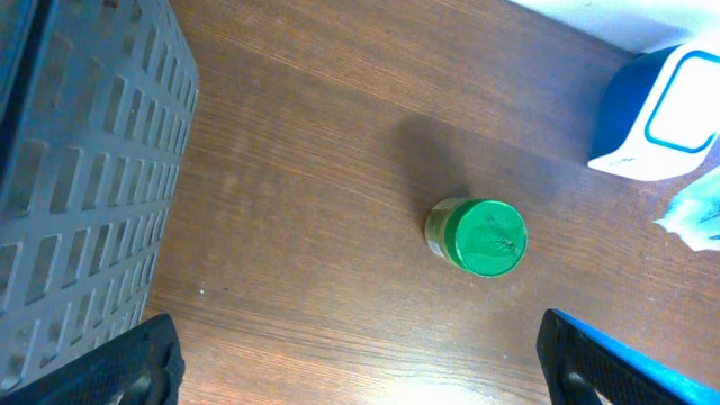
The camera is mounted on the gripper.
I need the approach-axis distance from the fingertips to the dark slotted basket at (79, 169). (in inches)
3.0 inches more.
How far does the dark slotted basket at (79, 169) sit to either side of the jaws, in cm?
Estimate: 12.1 centimetres to the left.
